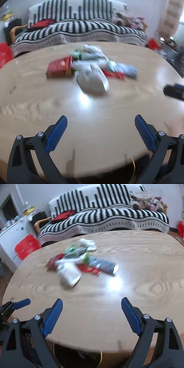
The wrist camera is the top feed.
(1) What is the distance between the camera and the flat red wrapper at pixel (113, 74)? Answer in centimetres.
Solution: 26.9 centimetres.
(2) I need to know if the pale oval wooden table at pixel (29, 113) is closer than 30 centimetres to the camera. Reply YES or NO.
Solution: YES.
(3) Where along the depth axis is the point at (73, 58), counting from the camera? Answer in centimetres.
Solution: 26.3 centimetres.
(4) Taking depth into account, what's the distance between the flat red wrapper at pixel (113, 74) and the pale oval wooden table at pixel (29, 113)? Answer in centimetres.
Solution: 27.5 centimetres.
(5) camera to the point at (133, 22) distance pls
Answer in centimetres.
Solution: 76.3 centimetres.
